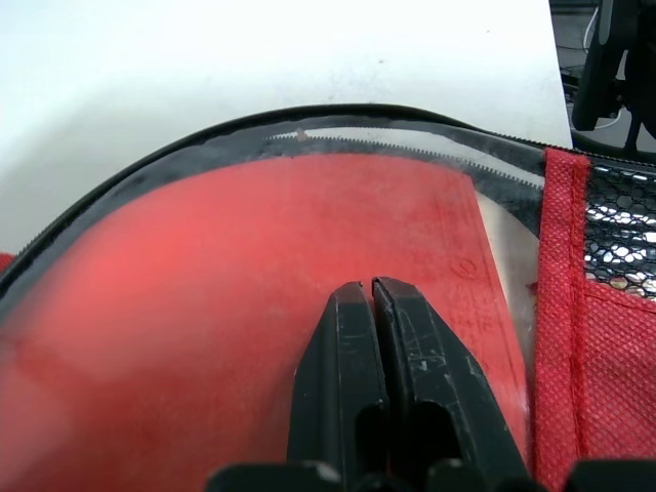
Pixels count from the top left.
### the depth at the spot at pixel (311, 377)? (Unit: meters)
0.068

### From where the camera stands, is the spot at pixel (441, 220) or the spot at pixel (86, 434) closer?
spot at pixel (86, 434)

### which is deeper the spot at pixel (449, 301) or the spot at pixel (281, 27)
spot at pixel (281, 27)

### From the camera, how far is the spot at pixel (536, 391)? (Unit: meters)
0.092

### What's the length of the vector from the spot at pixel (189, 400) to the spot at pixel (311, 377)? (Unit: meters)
0.043

